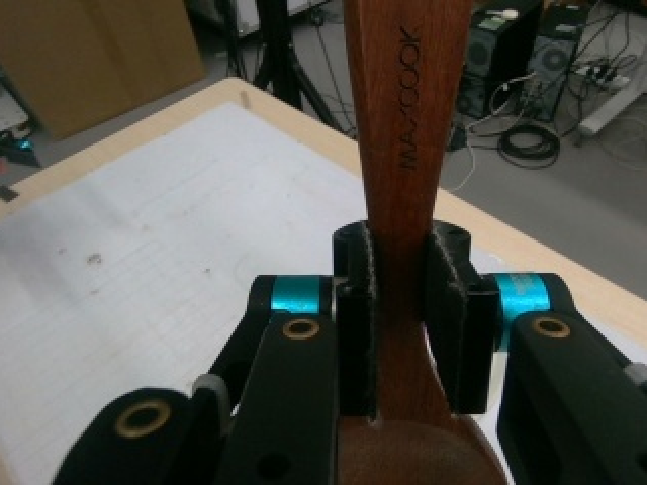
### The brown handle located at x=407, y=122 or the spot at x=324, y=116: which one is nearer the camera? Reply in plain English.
Comparing the brown handle located at x=407, y=122 and the spot at x=324, y=116, the smaller distance from the camera belongs to the brown handle located at x=407, y=122.

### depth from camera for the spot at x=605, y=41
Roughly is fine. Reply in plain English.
The spot at x=605, y=41 sits 2.0 metres from the camera.

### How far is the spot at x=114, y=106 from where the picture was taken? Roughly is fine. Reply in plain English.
The camera sees the spot at x=114, y=106 at a depth of 2.0 metres.

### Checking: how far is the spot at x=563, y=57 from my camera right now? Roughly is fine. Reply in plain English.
From the lens, the spot at x=563, y=57 is about 1.5 metres away.

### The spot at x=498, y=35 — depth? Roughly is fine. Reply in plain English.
The spot at x=498, y=35 sits 1.5 metres from the camera.

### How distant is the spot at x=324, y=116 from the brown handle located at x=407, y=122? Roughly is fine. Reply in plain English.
The distance from the brown handle located at x=407, y=122 to the spot at x=324, y=116 is 1.7 metres.

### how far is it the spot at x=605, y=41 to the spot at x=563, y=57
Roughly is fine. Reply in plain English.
The segment joining the spot at x=605, y=41 and the spot at x=563, y=57 has a length of 0.8 metres.

